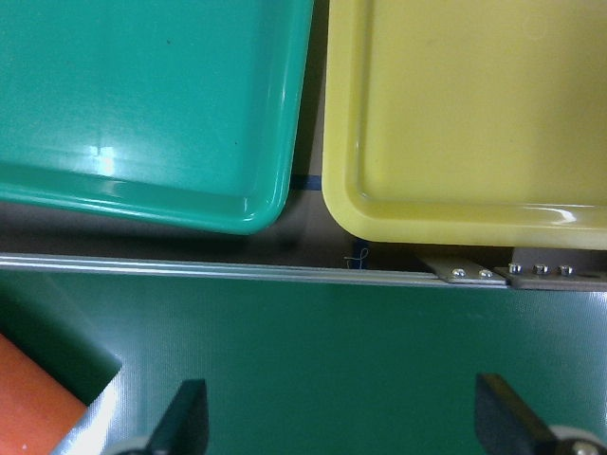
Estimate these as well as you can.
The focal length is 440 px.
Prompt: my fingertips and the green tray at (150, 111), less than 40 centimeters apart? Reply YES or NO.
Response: YES

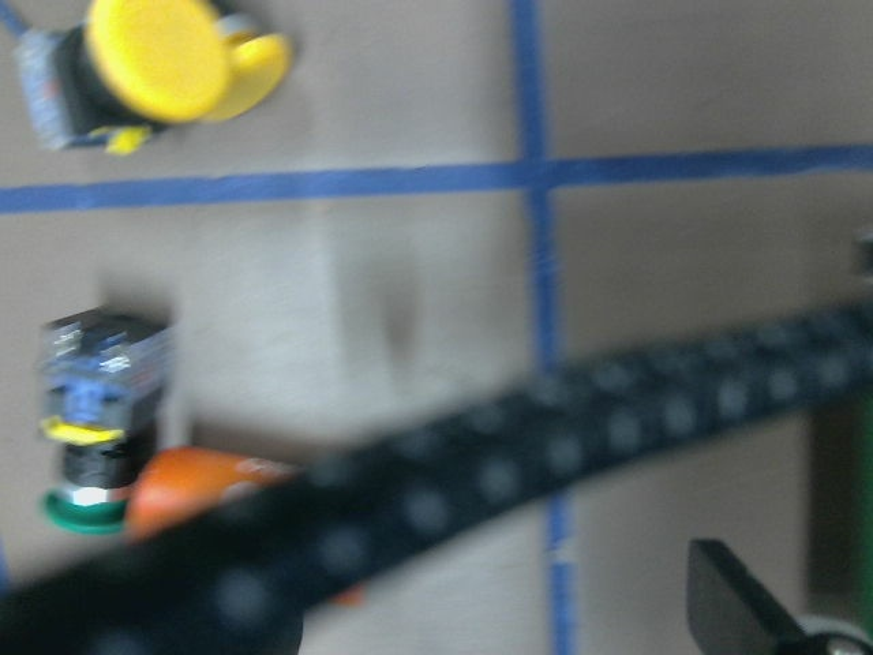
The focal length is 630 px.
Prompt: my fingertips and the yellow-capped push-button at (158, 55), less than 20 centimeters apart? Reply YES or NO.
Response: YES

